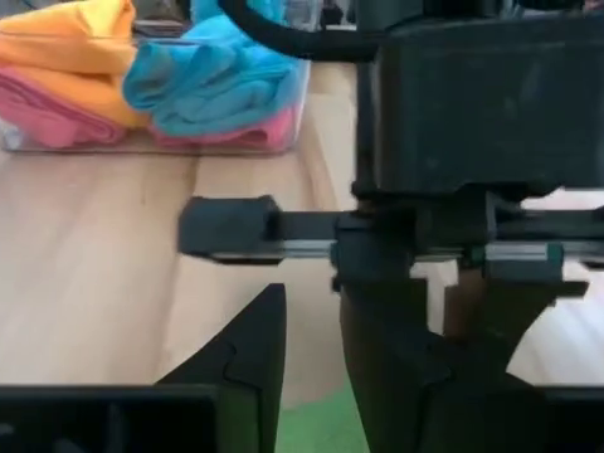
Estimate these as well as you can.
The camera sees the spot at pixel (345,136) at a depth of 35 centimetres.
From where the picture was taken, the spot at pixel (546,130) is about 8 centimetres away.
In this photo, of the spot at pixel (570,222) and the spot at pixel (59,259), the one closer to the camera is the spot at pixel (570,222).
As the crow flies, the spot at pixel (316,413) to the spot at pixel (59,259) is 16 centimetres.
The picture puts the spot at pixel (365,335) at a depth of 9 centimetres.
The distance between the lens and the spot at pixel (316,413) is 16 centimetres.
